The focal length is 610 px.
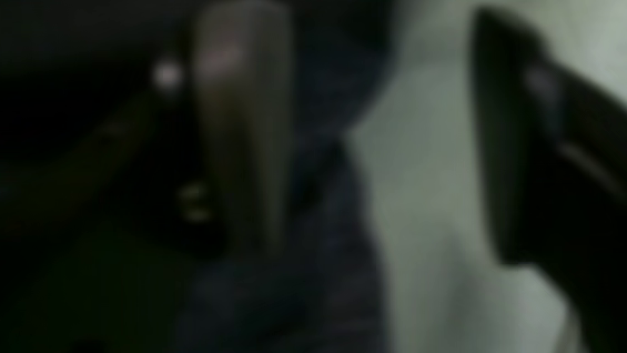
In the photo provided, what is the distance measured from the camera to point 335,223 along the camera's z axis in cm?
17.5

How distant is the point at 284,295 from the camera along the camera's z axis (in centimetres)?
16.9

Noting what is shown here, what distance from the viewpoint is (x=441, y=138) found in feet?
0.606

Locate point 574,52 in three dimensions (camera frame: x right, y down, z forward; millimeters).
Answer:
(83, -39, 184)

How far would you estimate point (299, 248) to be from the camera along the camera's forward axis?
0.558 ft

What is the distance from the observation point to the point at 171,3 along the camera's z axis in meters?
0.161

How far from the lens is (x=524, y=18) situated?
18.2 cm

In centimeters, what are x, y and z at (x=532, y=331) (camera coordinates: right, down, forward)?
(6.9, 4.8, 19.1)

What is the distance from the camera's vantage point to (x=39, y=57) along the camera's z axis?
16.0 cm

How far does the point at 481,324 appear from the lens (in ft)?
0.624

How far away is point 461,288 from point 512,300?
0.017m

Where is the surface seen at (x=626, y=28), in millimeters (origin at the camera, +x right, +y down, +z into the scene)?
(102, -48, 184)

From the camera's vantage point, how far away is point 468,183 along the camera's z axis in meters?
0.187
